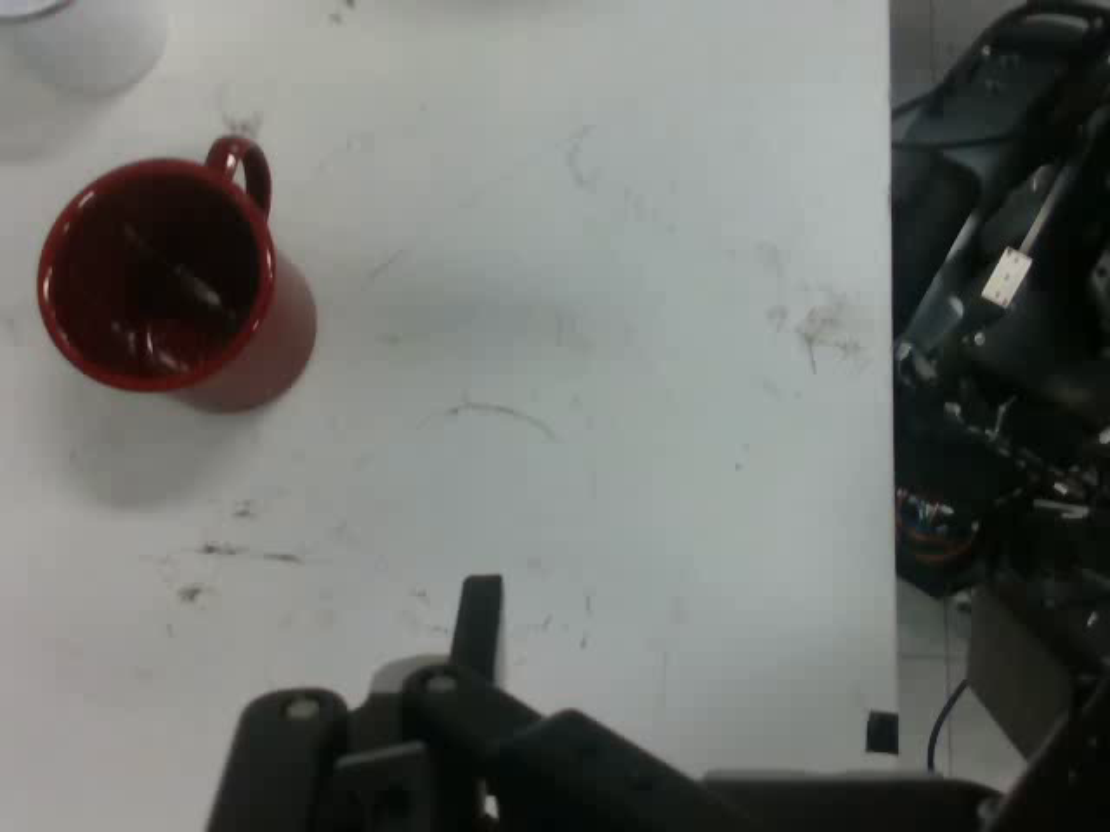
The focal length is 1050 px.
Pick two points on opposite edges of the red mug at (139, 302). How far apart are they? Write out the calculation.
Real size ≈ 10.3 cm
Opposite edges: (49, 333), (281, 255)
Size in the image = √((281 - 49)² + (333 - 255)²) = 245 px
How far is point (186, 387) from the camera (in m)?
0.44
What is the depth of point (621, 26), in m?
0.55
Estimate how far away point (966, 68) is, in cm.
97.9
